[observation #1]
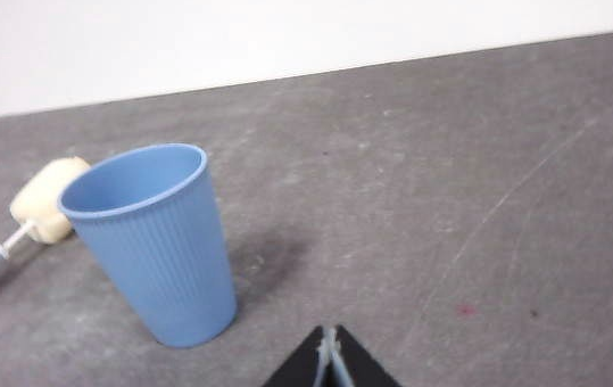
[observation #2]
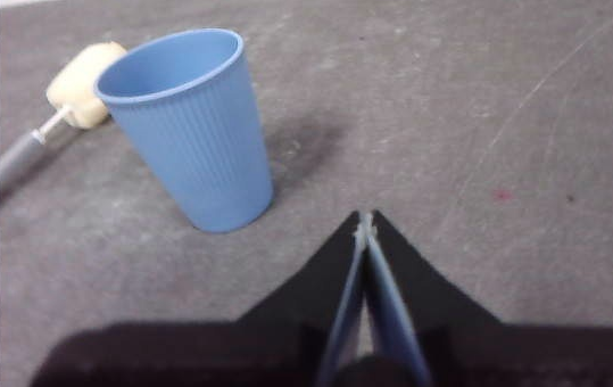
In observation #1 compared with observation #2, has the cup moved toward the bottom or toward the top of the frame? toward the bottom
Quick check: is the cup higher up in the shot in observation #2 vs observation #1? yes
